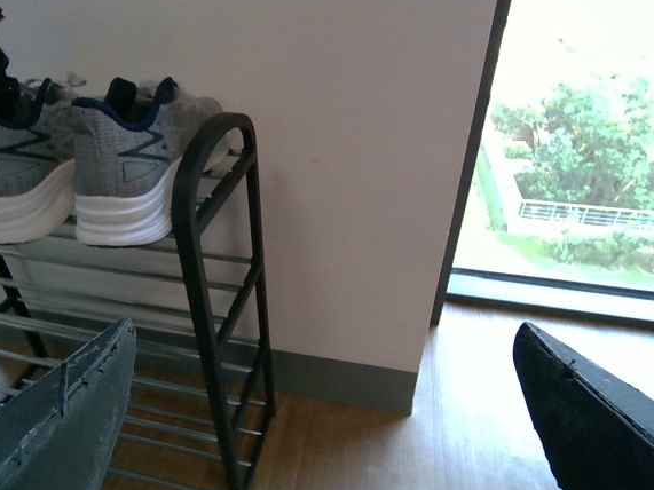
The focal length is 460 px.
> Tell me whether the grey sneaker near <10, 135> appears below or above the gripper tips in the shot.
In the shot, the grey sneaker near <10, 135> is above the gripper tips.
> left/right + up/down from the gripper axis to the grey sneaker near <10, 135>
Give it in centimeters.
Go 22.8 cm left and 4.4 cm down.
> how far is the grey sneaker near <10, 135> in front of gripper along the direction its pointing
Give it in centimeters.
27.2 cm.
